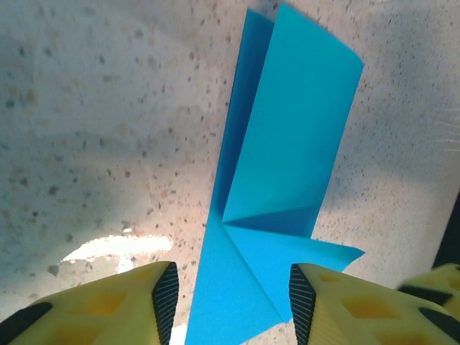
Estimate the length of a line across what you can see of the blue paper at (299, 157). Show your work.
Real span ≈ 20.0 cm
Opposite edges: (267, 328), (324, 30)
Span in pixels = √((324 - 267)² + (328 - 30)²) = 303 px
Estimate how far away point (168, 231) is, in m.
0.123
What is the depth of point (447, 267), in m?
0.148
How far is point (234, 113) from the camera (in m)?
0.130
